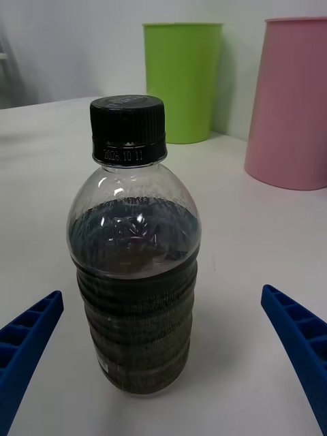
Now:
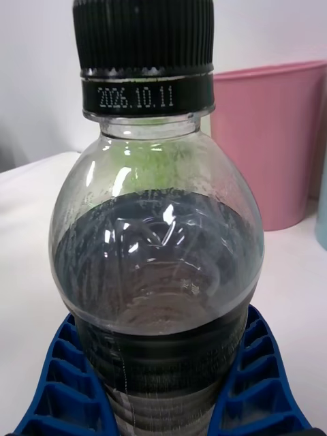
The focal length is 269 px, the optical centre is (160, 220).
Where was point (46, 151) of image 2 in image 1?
[73, 94]
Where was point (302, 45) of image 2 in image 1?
out of view
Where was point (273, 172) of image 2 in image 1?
[312, 130]
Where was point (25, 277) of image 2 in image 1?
[57, 195]
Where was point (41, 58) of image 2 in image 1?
out of view
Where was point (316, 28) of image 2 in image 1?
out of view
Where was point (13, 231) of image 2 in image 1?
[44, 156]
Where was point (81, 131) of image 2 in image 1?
[114, 76]
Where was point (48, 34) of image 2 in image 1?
out of view
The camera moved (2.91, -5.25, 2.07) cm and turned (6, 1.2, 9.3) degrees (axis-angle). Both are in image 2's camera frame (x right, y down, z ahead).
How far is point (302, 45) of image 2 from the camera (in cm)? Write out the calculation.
Same point in image 1: out of view, so can't triangulate
Depth by eye ≈ 39.8 cm
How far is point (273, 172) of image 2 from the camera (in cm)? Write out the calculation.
Same point in image 1: (312, 130)
Lens distortion: small
Without the rotation = (312, 130) rotated by (-6, -1.2, -9.3) degrees = (286, 139)
Parallax in y = 139 − 172 = -33 px
Pixels from centre = 139 − 220 = -81 px
Depth = (focal length × move down − pixels from centre × move ahead) / parallax = (269 × (-5.25) − (-81) × 2.07) / (-33) = (-1412.25 − (-167.67)) / (-33) = -1244.58 / (-33) = 37.7 cm
